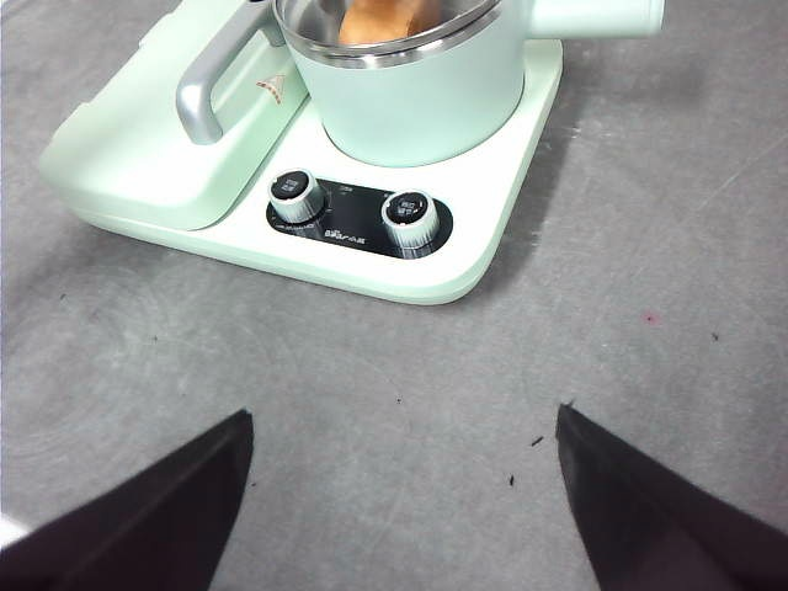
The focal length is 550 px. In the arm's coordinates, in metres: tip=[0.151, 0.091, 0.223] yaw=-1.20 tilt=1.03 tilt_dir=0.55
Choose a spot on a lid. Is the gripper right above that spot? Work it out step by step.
Lid: pixel (121, 159)
Spot straight below the gripper: (512, 586)
Gap right in the image ≈ -0.238 m
Gap up in the image ≈ 0.264 m
Image right, in the arm's axes = (cos(yaw), sin(yaw)) = (cos(-1.20), sin(-1.20)) = (0.362, -0.932)
Image up, in the arm's axes = (-sin(yaw), cos(yaw)) = (0.932, 0.362)
Move = gap right · image right + gap up · image up = -0.238 · (0.362, -0.932) + 0.264 · (0.932, 0.362) = (0.160, 0.317) m
New position = tip + move = (0.151, 0.091) + (0.160, 0.317) = (0.311, 0.408) m
Length of the move = √(0.160² + 0.317²) = 0.355 m
Lined up (within 0.02 m)? 0.355 ≥ 0.02, so no
